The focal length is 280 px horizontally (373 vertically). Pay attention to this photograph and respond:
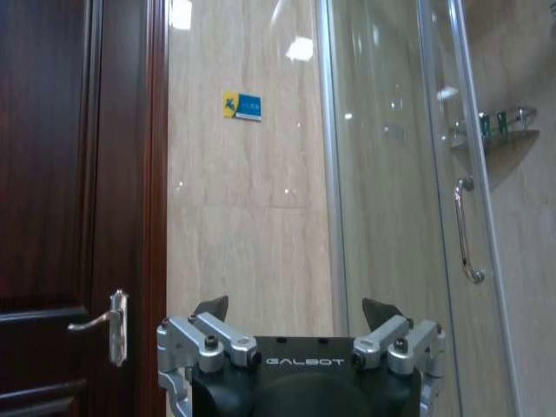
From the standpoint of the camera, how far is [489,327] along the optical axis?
1.899ft

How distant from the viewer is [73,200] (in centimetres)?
79.3

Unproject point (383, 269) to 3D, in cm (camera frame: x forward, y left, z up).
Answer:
(85.6, -30.2, -13.0)

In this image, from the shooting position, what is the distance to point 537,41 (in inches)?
44.13

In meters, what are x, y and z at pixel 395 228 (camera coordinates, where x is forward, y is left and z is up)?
(0.817, -0.324, -0.035)

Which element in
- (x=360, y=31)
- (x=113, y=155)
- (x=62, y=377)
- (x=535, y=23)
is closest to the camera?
(x=62, y=377)

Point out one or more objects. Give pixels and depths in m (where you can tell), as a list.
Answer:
- glass shower door (394,174)
- dark wooden door (61,200): 0.784 m
- beige tiled wall (248,216): 0.875 m

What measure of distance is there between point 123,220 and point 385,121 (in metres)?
0.82

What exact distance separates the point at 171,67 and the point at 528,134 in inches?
53.54

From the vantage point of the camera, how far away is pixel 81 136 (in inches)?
32.13

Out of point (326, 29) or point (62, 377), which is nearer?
point (62, 377)

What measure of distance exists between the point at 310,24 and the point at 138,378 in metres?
1.02

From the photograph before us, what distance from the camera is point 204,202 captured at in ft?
2.75

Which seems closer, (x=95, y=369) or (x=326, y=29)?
(x=95, y=369)

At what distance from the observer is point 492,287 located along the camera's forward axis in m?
0.57

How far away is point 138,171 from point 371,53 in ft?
2.55

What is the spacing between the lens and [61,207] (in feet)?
2.57

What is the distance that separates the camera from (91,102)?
2.742 ft
